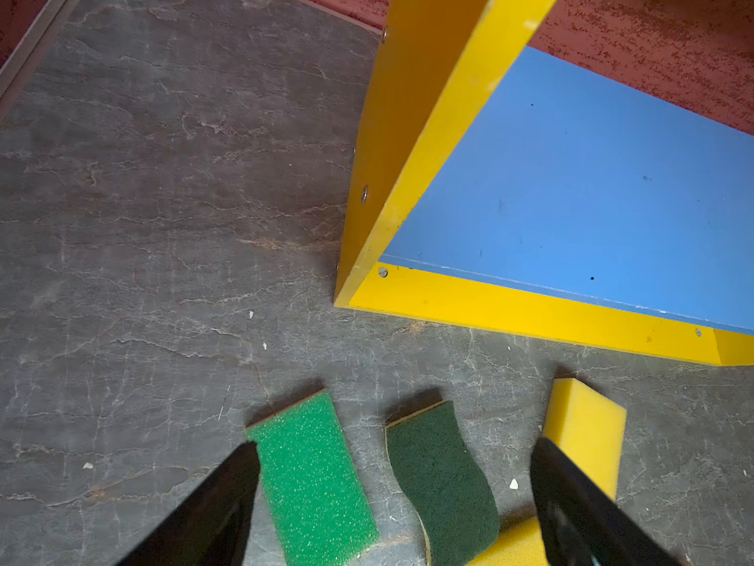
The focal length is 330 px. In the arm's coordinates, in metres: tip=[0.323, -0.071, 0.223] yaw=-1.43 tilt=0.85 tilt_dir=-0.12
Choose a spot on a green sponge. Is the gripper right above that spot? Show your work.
Green sponge: pixel (318, 503)
Going straight down, the gripper lands at: (327, 417)
Gap right in the picture ≈ -0.003 m
Gap up in the picture ≈ -0.057 m
Picture right, in the arm's axes = (cos(yaw), sin(yaw)) = (cos(-1.43), sin(-1.43)) = (0.140, -0.990)
Picture up, in the arm's axes = (-sin(yaw), cos(yaw)) = (0.990, 0.140)
Move = gap right · picture right + gap up · picture up = -0.003 · (0.140, -0.990) + (-0.057) · (0.990, 0.140) = (-0.057, -0.005) m
New position = tip + move = (0.323, -0.071) + (-0.057, -0.005) = (0.266, -0.076) m
Distance to move = √((-0.057)² + (-0.005)²) = 0.057 m
Lined up (within 0.02 m)? 0.057 ≥ 0.02, so no
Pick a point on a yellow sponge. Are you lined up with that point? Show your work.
Yellow sponge: pixel (585, 422)
Going straight down, the gripper lands at: (327, 417)
Gap right in the picture ≈ 0.249 m
Gap up in the picture ≈ -0.008 m
Picture right, in the arm's axes = (cos(yaw), sin(yaw)) = (cos(-1.43), sin(-1.43)) = (0.140, -0.990)
Picture up, in the arm's axes = (-sin(yaw), cos(yaw)) = (0.990, 0.140)
Move = gap right · picture right + gap up · picture up = 0.249 · (0.140, -0.990) + (-0.008) · (0.990, 0.140) = (0.027, -0.248) m
New position = tip + move = (0.323, -0.071) + (0.027, -0.248) = (0.350, -0.319) m
Distance to move = √(0.027² + (-0.248)²) = 0.249 m
Lined up (within 0.02 m)? 0.249 ≥ 0.02, so no
